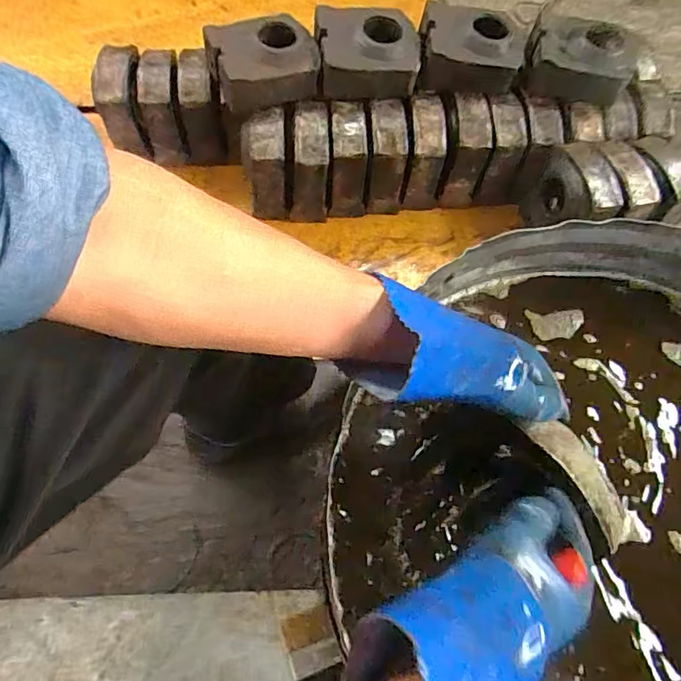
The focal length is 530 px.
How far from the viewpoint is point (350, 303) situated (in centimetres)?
34.2

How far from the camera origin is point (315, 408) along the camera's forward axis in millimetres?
832

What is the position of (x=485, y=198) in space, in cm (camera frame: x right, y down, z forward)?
(29.6, -28.9, 106.9)

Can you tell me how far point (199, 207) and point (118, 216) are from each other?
45 mm

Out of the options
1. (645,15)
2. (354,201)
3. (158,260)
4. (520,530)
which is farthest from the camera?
(645,15)

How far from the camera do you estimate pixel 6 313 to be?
24.2cm

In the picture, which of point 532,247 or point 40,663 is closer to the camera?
point 532,247

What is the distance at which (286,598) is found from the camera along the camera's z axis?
709 millimetres

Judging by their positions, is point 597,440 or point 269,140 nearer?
point 597,440

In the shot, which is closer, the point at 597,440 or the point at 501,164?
the point at 597,440

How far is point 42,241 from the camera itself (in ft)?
0.752

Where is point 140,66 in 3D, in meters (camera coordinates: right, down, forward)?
(-0.381, -0.524, 1.004)

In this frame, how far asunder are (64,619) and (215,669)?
0.210m

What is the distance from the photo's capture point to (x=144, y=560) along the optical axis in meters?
0.738

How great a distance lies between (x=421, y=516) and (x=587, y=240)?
1.136 ft

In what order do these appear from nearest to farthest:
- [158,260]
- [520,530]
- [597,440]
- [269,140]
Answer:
[158,260] → [520,530] → [597,440] → [269,140]

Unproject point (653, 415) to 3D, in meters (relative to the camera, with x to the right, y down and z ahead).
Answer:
(0.332, 0.079, 0.557)

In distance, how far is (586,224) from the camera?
0.557m

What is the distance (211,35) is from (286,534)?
2.834 ft

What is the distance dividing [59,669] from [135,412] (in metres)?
0.496

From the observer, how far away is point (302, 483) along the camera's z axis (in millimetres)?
791

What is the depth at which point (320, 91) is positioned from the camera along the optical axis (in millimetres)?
972

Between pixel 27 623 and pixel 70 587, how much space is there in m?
0.061
